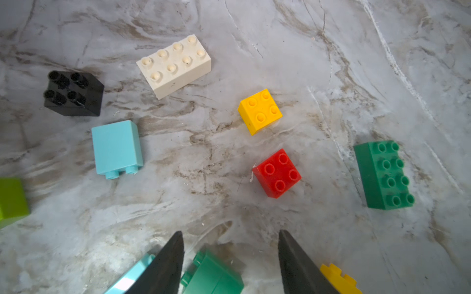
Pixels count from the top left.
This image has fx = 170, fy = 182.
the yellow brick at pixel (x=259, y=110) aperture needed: 0.035 m
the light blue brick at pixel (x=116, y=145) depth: 0.141 m
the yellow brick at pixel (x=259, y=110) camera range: 0.162 m
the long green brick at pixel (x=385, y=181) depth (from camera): 0.161 m
